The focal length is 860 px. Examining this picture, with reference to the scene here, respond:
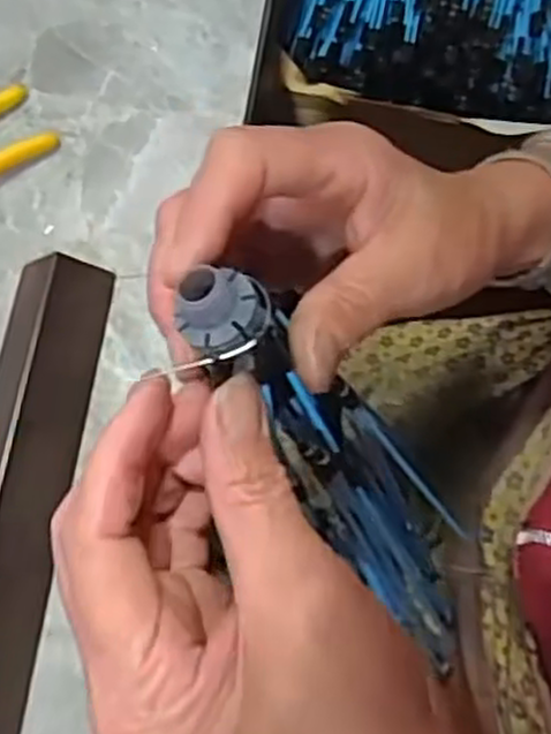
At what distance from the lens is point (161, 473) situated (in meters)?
0.255

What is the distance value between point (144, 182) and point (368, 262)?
0.222m

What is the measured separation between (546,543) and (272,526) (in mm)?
238

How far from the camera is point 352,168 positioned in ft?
0.874

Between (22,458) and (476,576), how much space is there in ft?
0.871

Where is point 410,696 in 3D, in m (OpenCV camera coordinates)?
(0.033, 0.077, 0.230)

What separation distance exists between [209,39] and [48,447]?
0.250 metres

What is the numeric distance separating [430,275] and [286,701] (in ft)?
0.431

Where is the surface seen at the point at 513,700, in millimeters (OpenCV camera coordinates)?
(118, 159, 472)

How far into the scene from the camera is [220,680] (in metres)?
0.219

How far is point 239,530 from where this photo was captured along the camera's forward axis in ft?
0.769

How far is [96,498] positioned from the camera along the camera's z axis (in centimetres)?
22.3

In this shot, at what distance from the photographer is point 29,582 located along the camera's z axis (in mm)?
400

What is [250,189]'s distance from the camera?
9.61 inches

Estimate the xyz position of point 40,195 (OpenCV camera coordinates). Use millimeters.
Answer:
(-128, -95, 458)

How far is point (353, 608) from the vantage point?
22.8 centimetres

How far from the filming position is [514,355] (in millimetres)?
582

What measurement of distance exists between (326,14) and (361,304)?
16.14 inches
